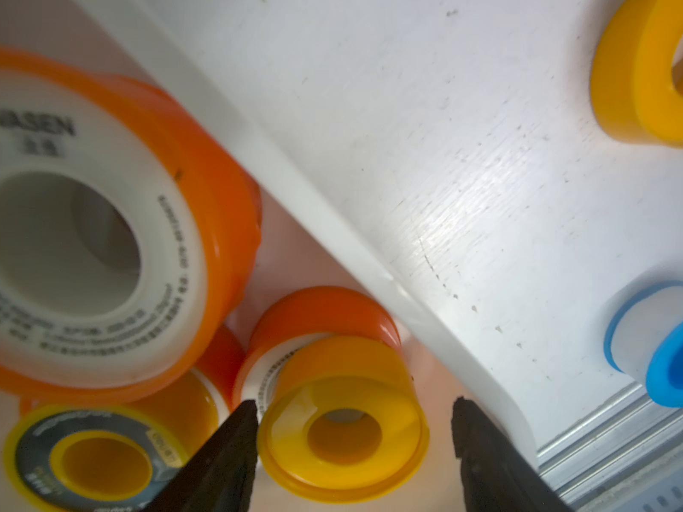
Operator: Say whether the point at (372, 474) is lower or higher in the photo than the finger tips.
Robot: lower
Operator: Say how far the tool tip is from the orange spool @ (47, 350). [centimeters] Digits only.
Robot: 8.6
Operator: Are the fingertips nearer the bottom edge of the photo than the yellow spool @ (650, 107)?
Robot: yes
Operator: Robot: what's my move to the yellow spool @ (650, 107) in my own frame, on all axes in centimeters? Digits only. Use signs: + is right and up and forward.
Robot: (+9.7, +8.5, +4.6)
